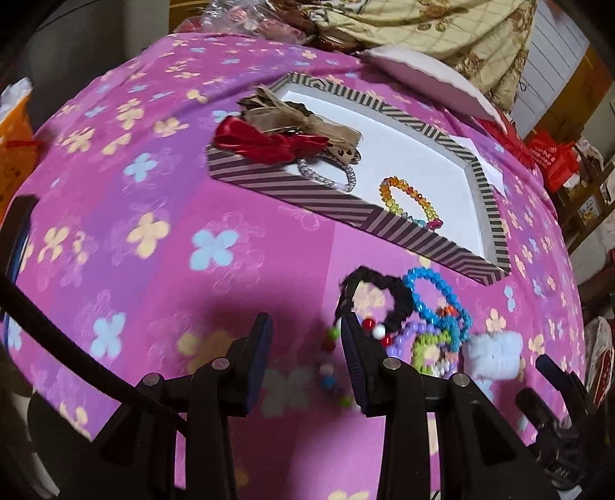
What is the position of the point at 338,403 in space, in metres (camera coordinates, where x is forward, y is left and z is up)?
(0.141, -0.021, -0.100)

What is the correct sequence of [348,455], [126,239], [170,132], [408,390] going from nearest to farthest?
[408,390]
[348,455]
[126,239]
[170,132]

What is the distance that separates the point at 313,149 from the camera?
20.7 centimetres

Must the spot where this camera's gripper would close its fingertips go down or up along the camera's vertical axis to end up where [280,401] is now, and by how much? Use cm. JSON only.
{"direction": "down", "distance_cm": 5.9}

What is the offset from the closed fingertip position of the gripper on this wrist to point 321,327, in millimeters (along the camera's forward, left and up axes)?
(33, -10, -14)

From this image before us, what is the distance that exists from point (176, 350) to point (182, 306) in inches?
1.24

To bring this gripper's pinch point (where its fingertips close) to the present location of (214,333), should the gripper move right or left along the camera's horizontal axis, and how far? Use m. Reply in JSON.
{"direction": "left", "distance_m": 0.062}

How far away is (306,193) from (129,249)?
0.153m

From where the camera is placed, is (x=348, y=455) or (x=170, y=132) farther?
(x=170, y=132)

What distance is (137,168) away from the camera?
18.4cm

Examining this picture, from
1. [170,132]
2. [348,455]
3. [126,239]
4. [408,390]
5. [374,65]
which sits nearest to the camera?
[408,390]

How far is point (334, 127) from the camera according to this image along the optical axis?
0.208 m

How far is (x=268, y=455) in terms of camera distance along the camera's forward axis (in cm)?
11.4

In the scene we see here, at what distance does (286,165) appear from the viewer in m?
0.221

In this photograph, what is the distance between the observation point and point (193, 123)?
228mm

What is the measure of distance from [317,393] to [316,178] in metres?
0.180

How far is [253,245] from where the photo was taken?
0.179m

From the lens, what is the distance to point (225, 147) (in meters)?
0.162

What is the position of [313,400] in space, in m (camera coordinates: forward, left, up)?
(0.139, -0.004, -0.095)

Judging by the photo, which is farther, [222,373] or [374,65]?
[374,65]

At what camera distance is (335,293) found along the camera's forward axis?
0.581ft

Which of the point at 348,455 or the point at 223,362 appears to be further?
the point at 348,455

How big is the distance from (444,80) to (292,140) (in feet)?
1.537

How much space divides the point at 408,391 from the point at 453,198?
29.6 cm

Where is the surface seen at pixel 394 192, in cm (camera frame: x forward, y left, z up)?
(24.1, -9.5, 7.2)

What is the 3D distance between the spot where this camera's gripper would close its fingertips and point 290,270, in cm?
5.4

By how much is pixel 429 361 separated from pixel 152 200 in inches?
10.94
